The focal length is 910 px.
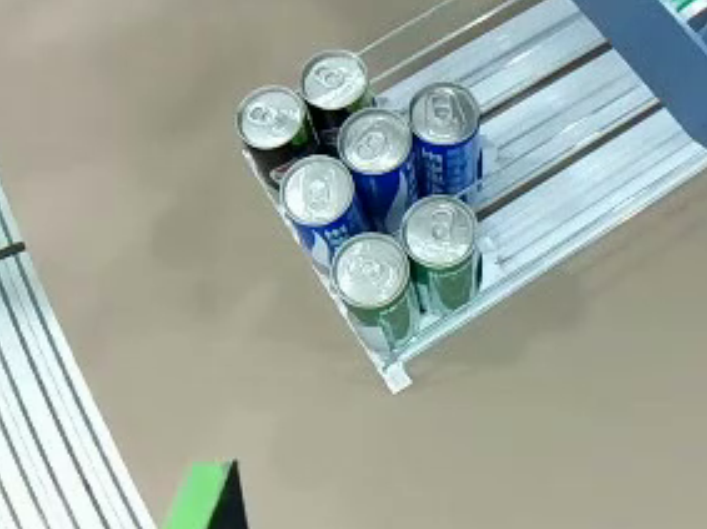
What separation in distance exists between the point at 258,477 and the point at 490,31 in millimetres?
440

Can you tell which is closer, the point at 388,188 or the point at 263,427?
the point at 388,188

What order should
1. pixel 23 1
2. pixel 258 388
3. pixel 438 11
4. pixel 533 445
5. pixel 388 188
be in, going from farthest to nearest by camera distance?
pixel 23 1
pixel 438 11
pixel 258 388
pixel 533 445
pixel 388 188

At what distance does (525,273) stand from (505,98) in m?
0.16

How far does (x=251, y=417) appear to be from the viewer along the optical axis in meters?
0.72

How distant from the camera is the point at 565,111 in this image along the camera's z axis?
758mm

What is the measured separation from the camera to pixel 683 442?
0.66 meters

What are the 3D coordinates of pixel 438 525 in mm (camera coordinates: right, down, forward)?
(62, 201, 671)

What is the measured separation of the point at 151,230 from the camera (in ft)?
2.56

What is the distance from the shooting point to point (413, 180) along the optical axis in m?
0.66

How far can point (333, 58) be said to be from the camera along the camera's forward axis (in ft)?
2.18

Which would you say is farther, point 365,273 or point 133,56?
point 133,56

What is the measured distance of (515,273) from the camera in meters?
0.72

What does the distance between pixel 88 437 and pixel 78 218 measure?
0.23 metres

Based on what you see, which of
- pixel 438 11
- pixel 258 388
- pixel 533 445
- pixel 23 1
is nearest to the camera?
pixel 533 445

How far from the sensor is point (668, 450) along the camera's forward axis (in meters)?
0.66

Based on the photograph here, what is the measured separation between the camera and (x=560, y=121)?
29.72 inches

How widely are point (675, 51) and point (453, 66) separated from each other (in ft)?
1.22

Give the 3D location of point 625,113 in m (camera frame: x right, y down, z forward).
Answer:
(0.235, -0.132, 0.749)

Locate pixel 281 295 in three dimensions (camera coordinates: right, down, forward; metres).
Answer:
(-0.061, 0.026, 0.746)

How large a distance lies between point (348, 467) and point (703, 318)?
0.31m

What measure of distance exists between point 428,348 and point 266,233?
17.1cm

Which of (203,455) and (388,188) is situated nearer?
(388,188)
